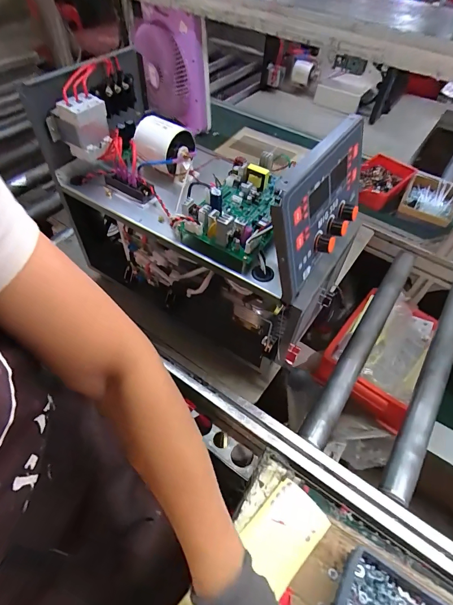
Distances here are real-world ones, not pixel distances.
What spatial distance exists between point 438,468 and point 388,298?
68.7 centimetres

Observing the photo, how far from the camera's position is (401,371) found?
85.7 cm

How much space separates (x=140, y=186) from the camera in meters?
0.53

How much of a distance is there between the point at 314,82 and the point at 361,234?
3.113 feet

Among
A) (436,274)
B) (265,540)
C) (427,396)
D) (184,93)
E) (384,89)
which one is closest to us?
(265,540)

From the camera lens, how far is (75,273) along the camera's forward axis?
10.80 inches

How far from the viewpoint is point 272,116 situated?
1.29 m

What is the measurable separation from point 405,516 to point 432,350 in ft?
1.23

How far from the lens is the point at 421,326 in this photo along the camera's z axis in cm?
100.0

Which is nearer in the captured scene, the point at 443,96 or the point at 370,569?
the point at 370,569

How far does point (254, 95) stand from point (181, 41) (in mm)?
515

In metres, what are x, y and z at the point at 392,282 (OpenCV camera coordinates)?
(0.408, -0.049, 0.823)

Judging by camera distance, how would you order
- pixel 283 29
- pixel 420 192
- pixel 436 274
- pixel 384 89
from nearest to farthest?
pixel 283 29 < pixel 436 274 < pixel 420 192 < pixel 384 89

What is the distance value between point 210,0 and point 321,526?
3.526ft

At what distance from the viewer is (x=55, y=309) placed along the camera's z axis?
26.5cm

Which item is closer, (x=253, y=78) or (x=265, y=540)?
(x=265, y=540)

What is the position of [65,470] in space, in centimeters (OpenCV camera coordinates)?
(-19.3, 20.1, 40.0)

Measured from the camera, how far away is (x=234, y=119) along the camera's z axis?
1323 millimetres

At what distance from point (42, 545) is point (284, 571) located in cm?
29.8

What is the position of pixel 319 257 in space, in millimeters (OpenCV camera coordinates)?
(126, -61, 453)

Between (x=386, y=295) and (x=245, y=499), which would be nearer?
(x=245, y=499)

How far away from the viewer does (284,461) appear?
1.710ft

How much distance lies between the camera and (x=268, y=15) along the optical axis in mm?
743
